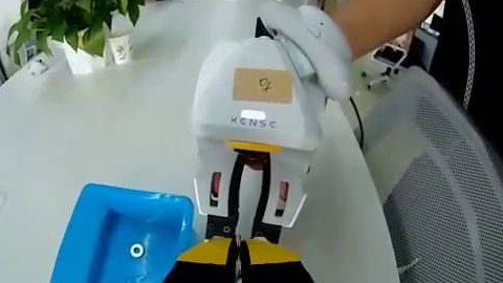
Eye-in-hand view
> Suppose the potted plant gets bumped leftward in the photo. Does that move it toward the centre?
no
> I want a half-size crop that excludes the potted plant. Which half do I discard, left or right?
left
